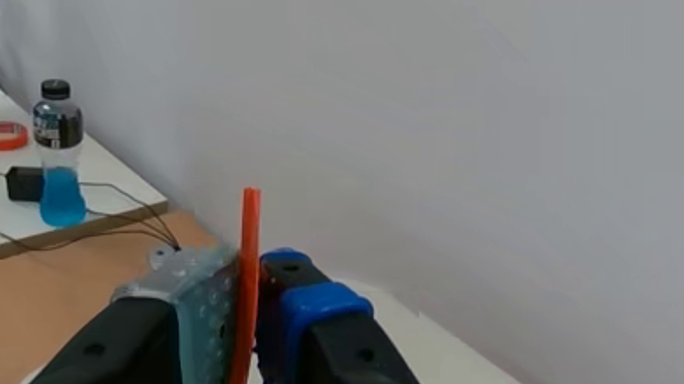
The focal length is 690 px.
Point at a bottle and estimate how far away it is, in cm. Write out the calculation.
Location: (58, 127)
Endpoints: (57, 79), (60, 226)
Span in pixels = √((60 − 57)² + (226 − 79)²) = 147 px
Real span ≈ 22.8 cm
Depth = focal length × real span / span in pixels = 690 × 22.8 / 147 = 107.0 cm
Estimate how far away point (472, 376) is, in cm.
60.7
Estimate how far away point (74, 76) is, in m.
1.33
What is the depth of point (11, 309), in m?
0.91
